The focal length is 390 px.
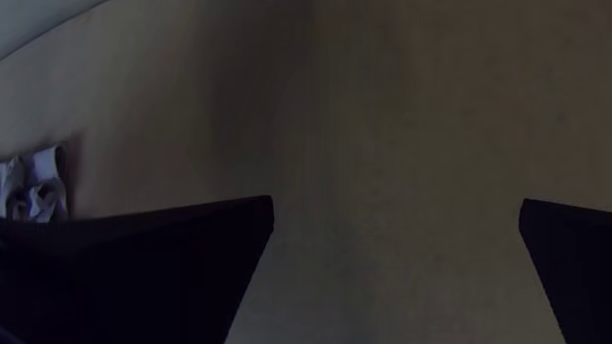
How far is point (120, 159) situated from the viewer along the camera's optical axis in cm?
34.6

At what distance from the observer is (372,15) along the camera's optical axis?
298 millimetres

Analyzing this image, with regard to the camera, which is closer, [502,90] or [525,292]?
[525,292]

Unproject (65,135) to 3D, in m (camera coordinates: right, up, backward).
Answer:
(-0.273, 0.027, -0.379)

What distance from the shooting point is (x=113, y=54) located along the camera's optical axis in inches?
14.90

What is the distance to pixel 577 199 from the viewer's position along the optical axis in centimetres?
22.8

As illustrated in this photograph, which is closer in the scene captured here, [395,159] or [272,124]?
[395,159]

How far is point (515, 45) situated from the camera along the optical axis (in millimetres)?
259

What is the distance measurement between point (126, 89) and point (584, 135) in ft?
1.34

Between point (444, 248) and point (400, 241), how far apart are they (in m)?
0.03

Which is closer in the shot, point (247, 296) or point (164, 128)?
point (247, 296)

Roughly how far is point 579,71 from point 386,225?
190 mm

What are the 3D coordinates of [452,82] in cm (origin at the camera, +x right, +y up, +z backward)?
(10.7, 6.5, -26.9)

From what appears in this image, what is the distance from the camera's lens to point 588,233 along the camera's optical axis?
65mm

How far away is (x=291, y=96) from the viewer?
11.99 inches

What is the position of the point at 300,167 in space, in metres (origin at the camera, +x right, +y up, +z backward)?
(-0.004, 0.003, -0.291)

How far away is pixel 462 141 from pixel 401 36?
9.7 centimetres

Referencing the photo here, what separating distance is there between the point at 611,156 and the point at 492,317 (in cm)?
14.7

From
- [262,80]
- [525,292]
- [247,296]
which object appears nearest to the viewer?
[525,292]

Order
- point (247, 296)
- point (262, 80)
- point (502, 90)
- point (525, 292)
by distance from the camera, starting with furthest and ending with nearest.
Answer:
point (262, 80) → point (247, 296) → point (502, 90) → point (525, 292)

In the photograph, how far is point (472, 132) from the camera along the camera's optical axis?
259mm

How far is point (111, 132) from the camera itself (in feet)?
1.17

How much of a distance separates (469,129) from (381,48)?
94mm
